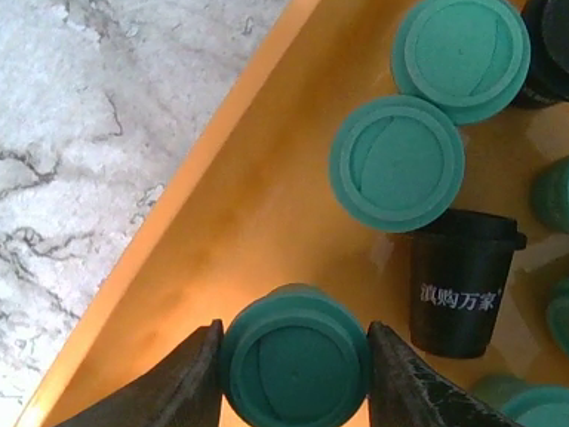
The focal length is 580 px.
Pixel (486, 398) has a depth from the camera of 17.1 cm.
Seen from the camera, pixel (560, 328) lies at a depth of 18.5 cm.
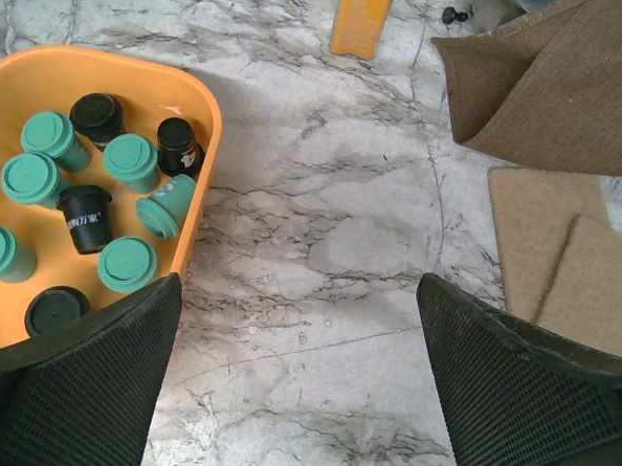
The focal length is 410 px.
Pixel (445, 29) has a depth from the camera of 40.7 cm.
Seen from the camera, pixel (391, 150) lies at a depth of 35.6 cm.
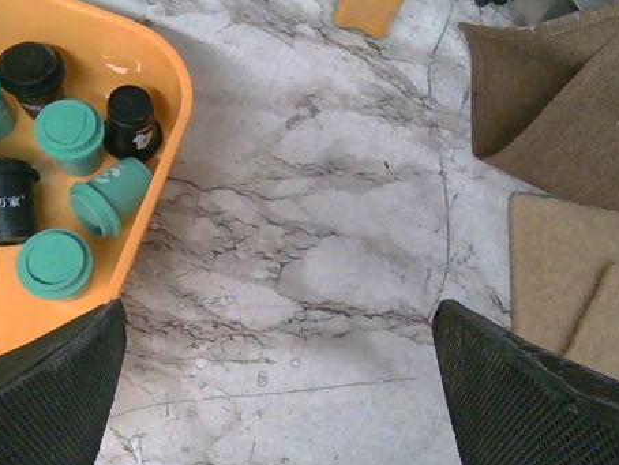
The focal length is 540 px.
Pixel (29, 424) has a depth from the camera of 9.1 cm.
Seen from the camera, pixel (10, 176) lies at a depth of 28.1 cm.
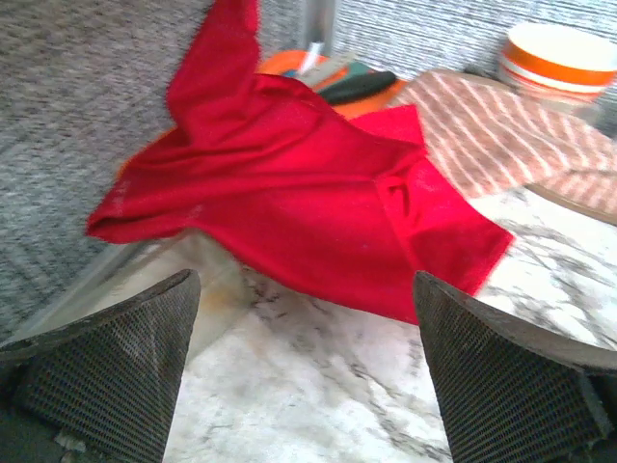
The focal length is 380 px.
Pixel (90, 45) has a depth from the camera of 26.5 cm.
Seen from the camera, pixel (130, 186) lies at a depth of 27.2 cm.
